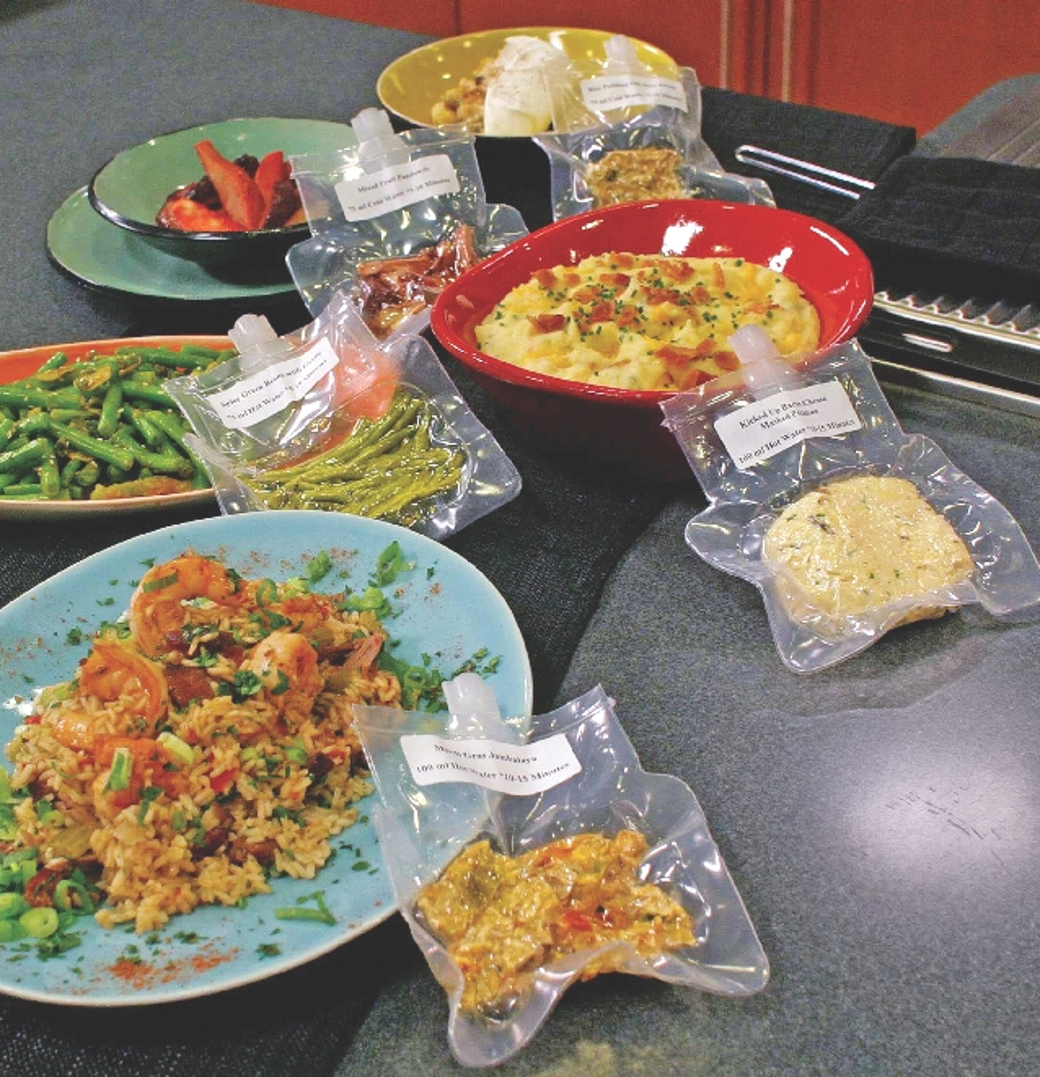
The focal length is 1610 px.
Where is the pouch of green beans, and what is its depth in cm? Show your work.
Pixel: (343, 426)
Edges: (167, 383), (519, 474)
Size in the image = sqrt((519 - 167)^2 + (474 - 383)^2) = 364 px
Real size ≈ 18.0 cm
Distance from the camera = focal length * real size / size in the image = 1610 * 18.0 / 364 = 79.6 cm
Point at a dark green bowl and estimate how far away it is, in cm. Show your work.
Pixel: (180, 168)
Edges: (98, 211), (352, 142)
Size in the image = sqrt((352 - 98)^2 + (211 - 142)^2) = 263 px
Real size ≈ 16.3 cm
Distance from the camera = focal length * real size / size in the image = 1610 * 16.3 / 263 = 99.8 cm
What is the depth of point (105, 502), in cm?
75.2
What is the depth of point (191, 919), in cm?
59.0
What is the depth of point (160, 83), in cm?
129.9
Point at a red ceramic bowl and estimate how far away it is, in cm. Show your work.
Pixel: (644, 235)
Edges: (475, 378), (846, 238)
Size in the image = sqrt((846 - 475)^2 + (378 - 238)^2) = 397 px
Real size ≈ 20.1 cm
Distance from the camera = focal length * real size / size in the image = 1610 * 20.1 / 397 = 81.5 cm
